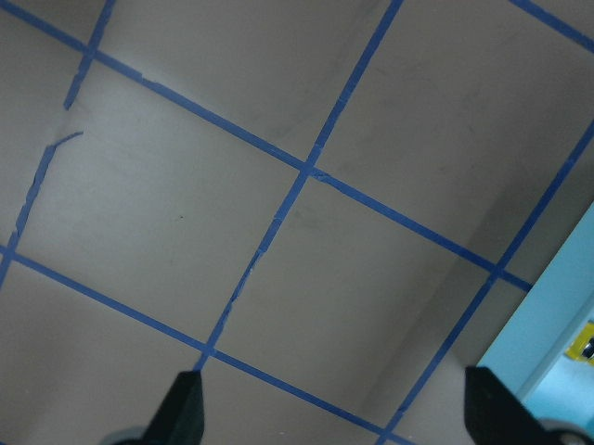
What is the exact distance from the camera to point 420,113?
1.438 feet

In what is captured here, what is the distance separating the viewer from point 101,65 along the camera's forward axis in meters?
0.434

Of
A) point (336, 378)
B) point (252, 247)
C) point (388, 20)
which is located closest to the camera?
point (388, 20)

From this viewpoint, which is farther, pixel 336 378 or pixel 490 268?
pixel 336 378

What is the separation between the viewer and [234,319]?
494 millimetres

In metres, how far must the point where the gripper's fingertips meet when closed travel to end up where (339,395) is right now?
0.385

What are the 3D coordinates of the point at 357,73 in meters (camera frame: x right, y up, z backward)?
(0.059, 0.149, -0.430)

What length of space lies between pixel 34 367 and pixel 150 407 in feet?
0.477

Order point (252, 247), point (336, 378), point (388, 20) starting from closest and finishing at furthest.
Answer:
point (388, 20) → point (252, 247) → point (336, 378)

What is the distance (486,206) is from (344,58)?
21.4 cm

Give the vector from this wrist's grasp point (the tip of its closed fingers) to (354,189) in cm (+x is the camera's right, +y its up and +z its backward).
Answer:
(4.7, 9.3, -29.7)

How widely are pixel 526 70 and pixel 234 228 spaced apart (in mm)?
338

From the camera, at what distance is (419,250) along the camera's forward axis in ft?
1.545

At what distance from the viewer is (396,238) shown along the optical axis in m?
0.468

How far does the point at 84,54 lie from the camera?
17.00 inches

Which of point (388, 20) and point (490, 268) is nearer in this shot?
point (388, 20)

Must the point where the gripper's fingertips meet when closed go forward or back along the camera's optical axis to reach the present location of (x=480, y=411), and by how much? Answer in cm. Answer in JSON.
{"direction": "back", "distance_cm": 2.8}

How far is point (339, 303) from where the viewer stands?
1.597 feet

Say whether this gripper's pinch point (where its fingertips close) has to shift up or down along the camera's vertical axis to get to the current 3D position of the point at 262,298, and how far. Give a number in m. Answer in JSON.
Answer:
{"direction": "down", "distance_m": 0.029}

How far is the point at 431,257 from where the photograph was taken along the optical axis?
472 millimetres

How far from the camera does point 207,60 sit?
43.1 cm

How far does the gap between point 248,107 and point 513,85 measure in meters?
0.267

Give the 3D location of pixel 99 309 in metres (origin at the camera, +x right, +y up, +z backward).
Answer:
(-0.228, -0.099, -0.494)

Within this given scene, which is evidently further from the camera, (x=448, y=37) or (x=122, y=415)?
(x=122, y=415)

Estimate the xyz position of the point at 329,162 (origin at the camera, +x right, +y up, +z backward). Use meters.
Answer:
(0.031, 0.063, -0.451)

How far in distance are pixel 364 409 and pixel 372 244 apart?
0.206 metres

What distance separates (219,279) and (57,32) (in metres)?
0.300
